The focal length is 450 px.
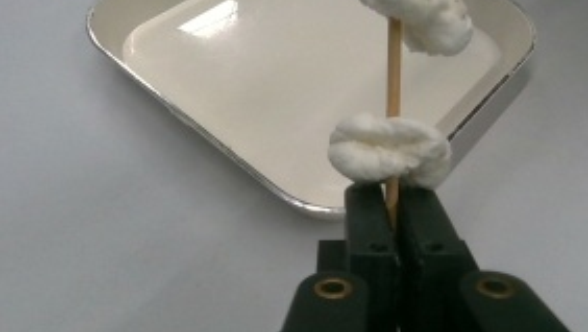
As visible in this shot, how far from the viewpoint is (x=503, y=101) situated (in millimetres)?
194

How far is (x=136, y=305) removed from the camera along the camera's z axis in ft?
0.462

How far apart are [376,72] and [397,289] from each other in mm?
140

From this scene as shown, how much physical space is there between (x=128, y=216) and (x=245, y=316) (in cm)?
5.4

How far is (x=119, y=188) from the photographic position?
0.165 m

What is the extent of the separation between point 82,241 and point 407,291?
0.385 ft

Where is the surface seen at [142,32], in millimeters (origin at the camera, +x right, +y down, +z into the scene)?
(-66, -59, 211)

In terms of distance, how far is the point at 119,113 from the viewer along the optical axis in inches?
7.32

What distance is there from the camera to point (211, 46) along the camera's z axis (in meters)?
0.206

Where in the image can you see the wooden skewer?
(395, 63)

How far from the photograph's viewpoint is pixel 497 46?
0.691 ft

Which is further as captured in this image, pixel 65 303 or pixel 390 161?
pixel 65 303

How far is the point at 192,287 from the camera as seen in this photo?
0.144 metres

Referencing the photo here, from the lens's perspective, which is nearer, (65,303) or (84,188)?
(65,303)

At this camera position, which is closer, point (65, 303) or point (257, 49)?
point (65, 303)

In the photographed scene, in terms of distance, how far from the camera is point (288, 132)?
179mm

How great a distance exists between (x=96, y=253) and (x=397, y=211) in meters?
0.106

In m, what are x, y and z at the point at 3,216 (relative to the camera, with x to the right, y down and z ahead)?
(-0.096, 0.017, 0.159)
